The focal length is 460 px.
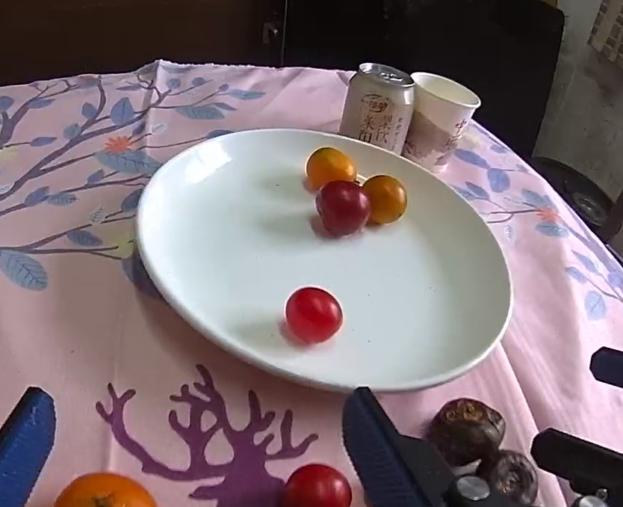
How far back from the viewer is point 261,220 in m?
0.329

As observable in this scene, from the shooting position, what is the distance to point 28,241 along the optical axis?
0.889 ft

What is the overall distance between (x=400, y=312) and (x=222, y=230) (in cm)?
13.2

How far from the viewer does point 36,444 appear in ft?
0.292

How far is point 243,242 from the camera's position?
30.7cm

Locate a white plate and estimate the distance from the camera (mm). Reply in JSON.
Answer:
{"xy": [205, 204], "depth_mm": 320}

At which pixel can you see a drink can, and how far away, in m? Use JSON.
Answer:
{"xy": [378, 107], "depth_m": 0.393}

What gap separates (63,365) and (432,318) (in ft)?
0.741

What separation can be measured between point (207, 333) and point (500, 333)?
0.168 meters

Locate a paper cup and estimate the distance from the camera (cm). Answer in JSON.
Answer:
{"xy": [440, 122], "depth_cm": 41.3}

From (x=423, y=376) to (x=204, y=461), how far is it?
123 mm

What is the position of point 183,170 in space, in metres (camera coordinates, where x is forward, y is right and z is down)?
(0.319, -0.091, -0.061)

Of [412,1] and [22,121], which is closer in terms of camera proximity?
[22,121]

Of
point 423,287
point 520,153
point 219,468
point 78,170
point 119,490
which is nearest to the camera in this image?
point 119,490

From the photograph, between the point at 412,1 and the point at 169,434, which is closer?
the point at 169,434

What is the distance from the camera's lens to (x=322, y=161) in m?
0.357

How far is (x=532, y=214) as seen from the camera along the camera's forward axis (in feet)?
1.379

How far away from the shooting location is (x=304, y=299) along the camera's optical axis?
245 mm

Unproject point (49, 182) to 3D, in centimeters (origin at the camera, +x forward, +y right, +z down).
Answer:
(32.7, -20.9, -6.1)

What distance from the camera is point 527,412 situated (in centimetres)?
25.8

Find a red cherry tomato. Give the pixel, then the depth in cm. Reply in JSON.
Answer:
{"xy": [313, 314], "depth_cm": 24.3}
